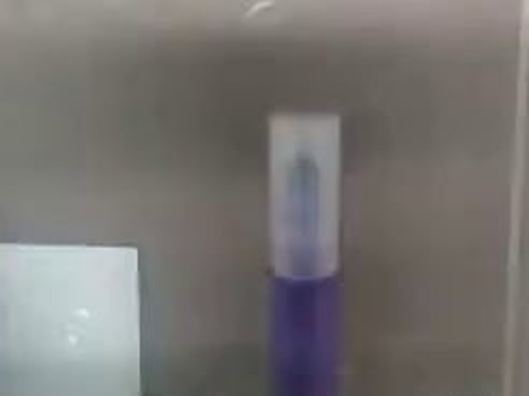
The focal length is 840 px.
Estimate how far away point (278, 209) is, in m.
0.195
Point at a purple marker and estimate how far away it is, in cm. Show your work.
Location: (302, 386)
Edge pixels: (272, 364), (338, 364)
Size in the image = 338 - 272 = 66 px
Physical size ≈ 1.6 cm
Distance = focal length · physical size / size in the image = 840 · 1.6 / 66 = 20.4 cm
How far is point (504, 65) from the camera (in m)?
0.190
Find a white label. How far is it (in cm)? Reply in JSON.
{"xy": [63, 332], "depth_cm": 19.9}
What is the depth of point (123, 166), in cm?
19.1
